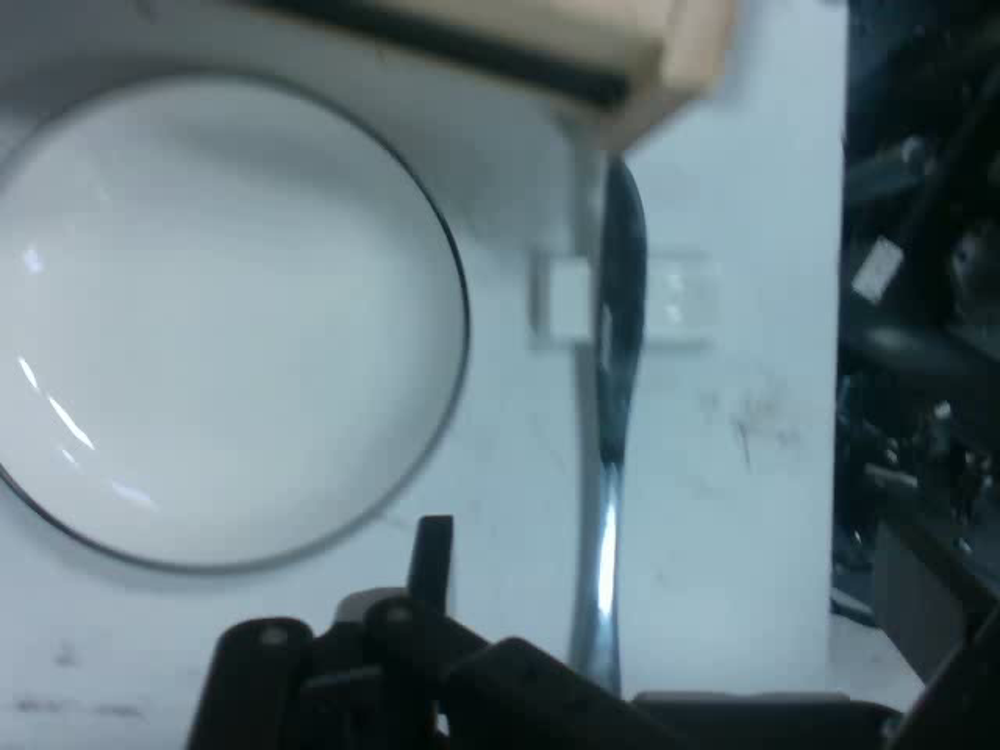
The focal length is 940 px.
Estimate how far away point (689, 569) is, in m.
0.388
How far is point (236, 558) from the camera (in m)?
0.348
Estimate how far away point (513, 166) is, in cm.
36.9
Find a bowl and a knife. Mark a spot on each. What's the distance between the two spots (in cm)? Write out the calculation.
Bowl: at (205, 313), depth ≈ 35.3 cm
Knife: at (613, 439), depth ≈ 37.5 cm
Offset across the image ≈ 16.2 cm
Depth offset = 37.5 − 35.3 = 2.2 cm
Straight-line distance = √(offset across the image² + depth offset²) = √(16.2² + 2.2²) = 16.3 cm
